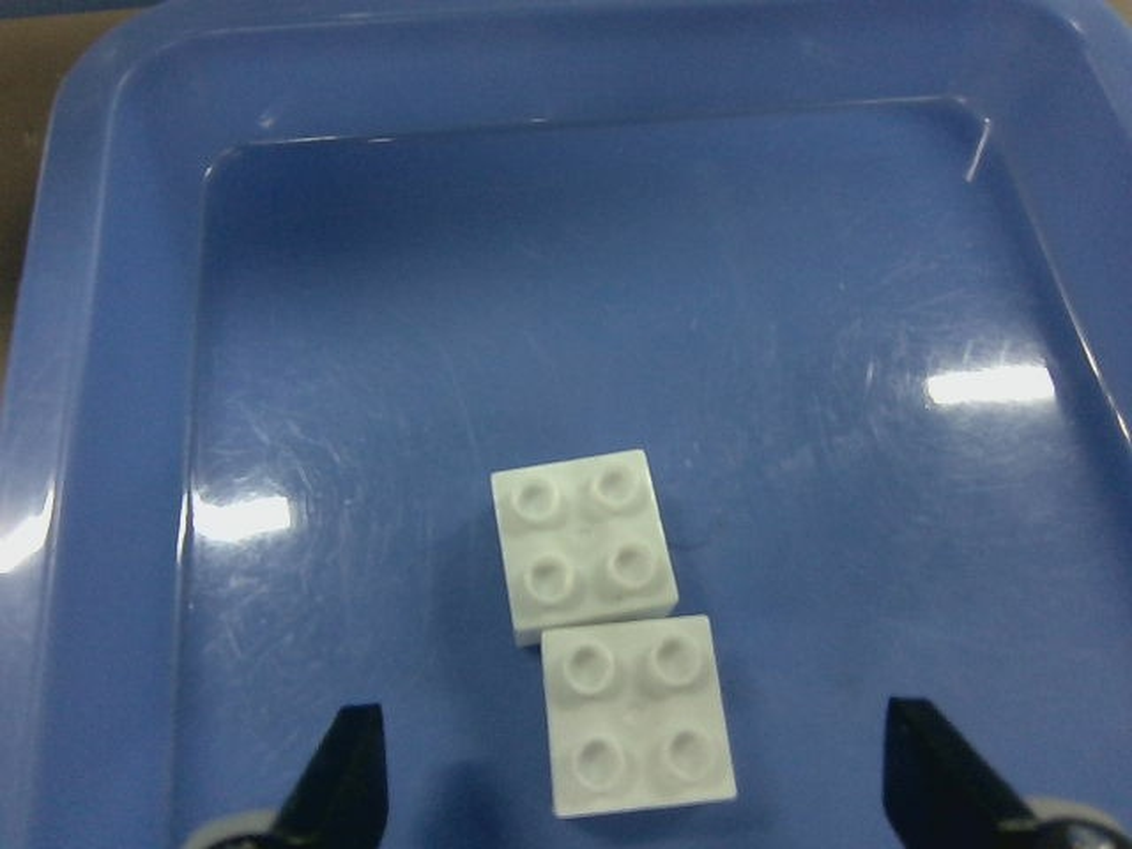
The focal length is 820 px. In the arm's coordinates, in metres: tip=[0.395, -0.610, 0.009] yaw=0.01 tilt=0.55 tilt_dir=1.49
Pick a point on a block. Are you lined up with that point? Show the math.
Block: at (634, 703)
Going straight down, the gripper lands at: (632, 726)
Error right in the picture ≈ -0.002 m
Error up in the picture ≈ 0.002 m
Picture right, in the arm's axes = (cos(yaw), sin(yaw)) = (cos(0.01), sin(0.01)) = (1.000, 0.010)
Picture up, in the arm's axes = (-sin(yaw), cos(yaw)) = (-0.010, 1.000)
Move = error right · picture right + error up · picture up = -0.002 · (1.000, 0.010) + 0.002 · (-0.010, 1.000) = (-0.002, 0.002) m
New position = tip + move = (0.395, -0.610) + (-0.002, 0.002) = (0.393, -0.608) m
Length of the move = √((-0.002)² + 0.002²) = 0.003 m
Lined up (within 0.02 m)? 0.003 < 0.02, so yes
